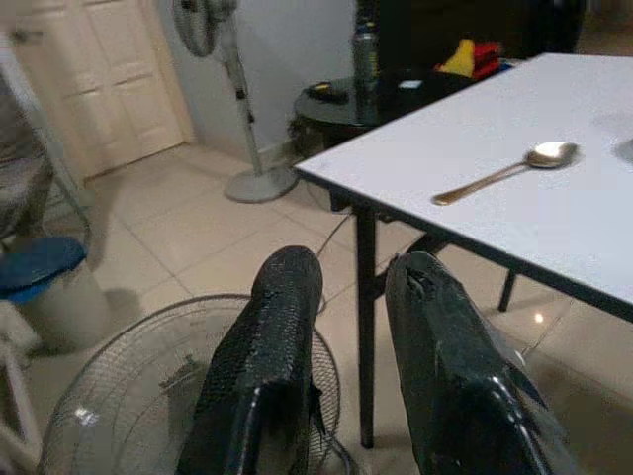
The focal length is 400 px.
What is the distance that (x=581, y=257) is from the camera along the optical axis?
31.4 centimetres

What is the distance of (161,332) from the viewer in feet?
1.770

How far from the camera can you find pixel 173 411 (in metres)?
0.530

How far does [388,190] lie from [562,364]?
75.0cm

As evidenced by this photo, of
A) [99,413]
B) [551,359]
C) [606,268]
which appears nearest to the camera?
[606,268]

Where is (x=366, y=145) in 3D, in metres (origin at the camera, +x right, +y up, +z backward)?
(0.061, 0.128, -0.541)

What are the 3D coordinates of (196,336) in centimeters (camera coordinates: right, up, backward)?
(-17.2, -13.3, -55.2)

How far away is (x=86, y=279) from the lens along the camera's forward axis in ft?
3.532

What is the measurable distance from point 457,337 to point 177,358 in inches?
21.68

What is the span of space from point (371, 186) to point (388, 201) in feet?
0.127

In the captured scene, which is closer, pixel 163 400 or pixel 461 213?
pixel 461 213

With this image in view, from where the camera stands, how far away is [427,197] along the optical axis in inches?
16.21

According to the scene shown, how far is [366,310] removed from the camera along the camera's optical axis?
594mm

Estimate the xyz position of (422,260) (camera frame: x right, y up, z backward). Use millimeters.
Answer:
(22, -4, -88)

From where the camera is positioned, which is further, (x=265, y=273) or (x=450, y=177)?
(x=450, y=177)

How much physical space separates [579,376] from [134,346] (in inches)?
35.51

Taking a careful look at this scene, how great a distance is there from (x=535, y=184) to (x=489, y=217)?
0.269ft

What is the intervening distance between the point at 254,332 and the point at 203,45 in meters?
1.534

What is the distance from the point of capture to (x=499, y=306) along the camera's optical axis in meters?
1.064

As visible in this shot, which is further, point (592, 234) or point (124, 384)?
point (124, 384)

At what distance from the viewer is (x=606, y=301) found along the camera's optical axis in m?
0.281

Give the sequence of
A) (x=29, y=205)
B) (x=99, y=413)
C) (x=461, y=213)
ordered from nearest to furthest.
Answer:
(x=461, y=213), (x=99, y=413), (x=29, y=205)

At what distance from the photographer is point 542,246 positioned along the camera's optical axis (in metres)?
0.330
